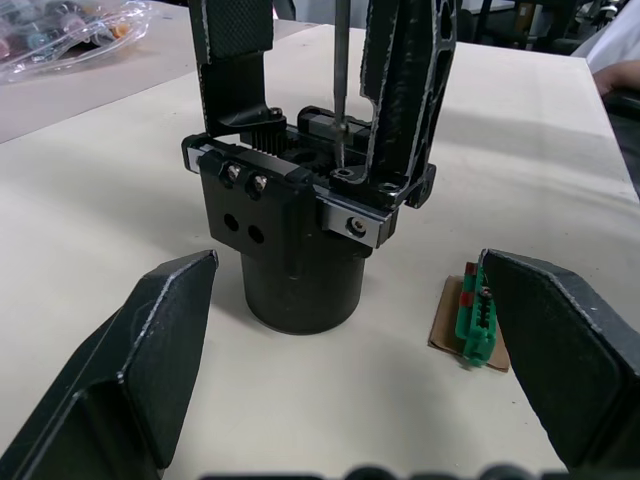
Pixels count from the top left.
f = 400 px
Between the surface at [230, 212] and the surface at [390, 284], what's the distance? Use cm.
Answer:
~8.4 centimetres
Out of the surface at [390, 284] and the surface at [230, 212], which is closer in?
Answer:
The surface at [230, 212]
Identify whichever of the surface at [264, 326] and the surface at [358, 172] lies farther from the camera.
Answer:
The surface at [264, 326]
